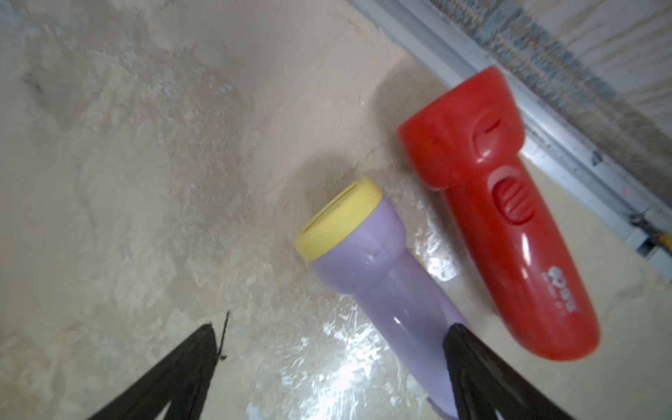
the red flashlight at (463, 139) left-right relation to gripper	right
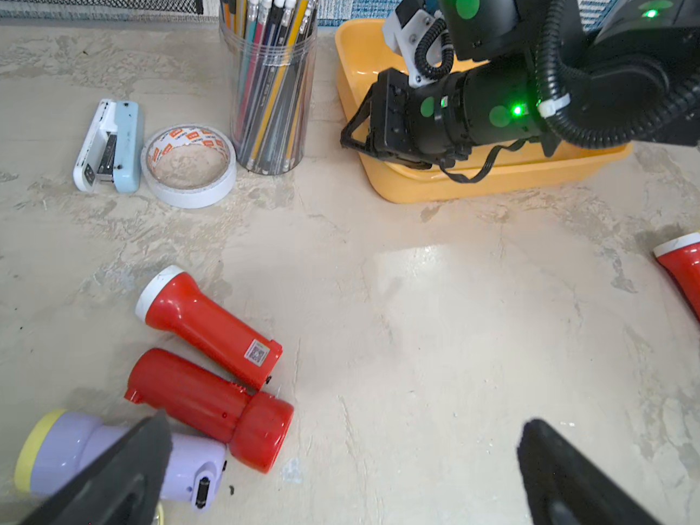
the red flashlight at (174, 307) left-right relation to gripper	left
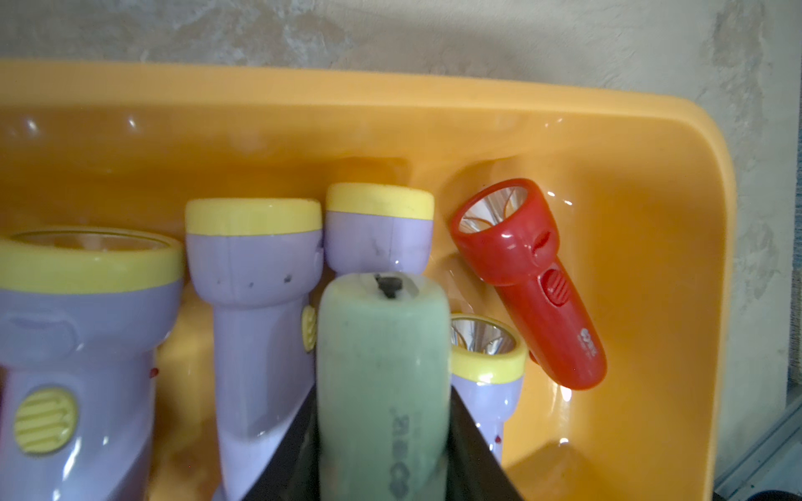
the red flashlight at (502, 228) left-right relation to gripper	right
